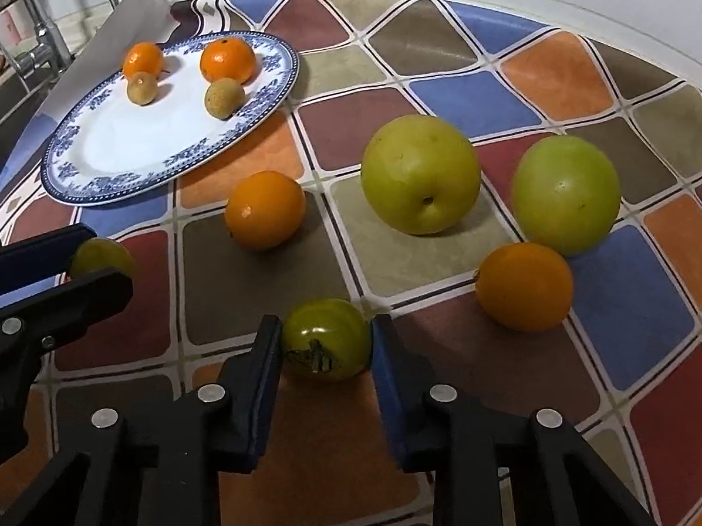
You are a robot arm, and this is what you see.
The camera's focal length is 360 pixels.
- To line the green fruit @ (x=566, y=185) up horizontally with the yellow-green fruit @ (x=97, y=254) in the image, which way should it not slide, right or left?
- Right
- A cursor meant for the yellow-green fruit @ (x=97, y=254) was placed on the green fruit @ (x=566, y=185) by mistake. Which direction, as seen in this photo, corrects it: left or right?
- Left
